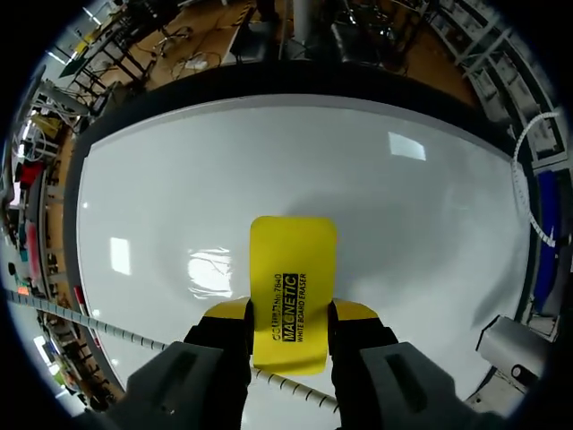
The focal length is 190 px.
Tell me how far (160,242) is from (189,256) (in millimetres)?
39

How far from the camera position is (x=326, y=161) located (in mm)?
155

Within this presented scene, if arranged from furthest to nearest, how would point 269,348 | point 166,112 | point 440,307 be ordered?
point 166,112, point 440,307, point 269,348

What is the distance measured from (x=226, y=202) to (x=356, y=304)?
129mm

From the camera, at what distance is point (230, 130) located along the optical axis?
160mm

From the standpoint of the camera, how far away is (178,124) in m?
0.163

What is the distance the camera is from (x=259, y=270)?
93 mm

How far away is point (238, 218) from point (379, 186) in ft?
0.411

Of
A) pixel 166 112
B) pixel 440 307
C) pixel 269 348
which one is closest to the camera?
pixel 269 348

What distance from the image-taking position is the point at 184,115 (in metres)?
0.163

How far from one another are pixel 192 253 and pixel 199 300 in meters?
0.047

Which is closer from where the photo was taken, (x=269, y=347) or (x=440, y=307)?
(x=269, y=347)

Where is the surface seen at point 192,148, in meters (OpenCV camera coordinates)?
(-0.098, -0.071, 0.161)

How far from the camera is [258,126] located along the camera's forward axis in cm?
15.8

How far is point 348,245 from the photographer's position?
0.498 feet

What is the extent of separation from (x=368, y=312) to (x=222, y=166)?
159mm

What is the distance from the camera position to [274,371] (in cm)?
8.9

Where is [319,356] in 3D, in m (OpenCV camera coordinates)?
(0.017, 0.081, 0.090)

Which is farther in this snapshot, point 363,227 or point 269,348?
point 363,227

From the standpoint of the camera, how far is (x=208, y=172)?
159 millimetres

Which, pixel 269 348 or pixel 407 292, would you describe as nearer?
pixel 269 348

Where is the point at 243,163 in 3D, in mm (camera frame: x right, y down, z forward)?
(-41, -49, 158)

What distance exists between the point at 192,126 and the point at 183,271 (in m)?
0.148
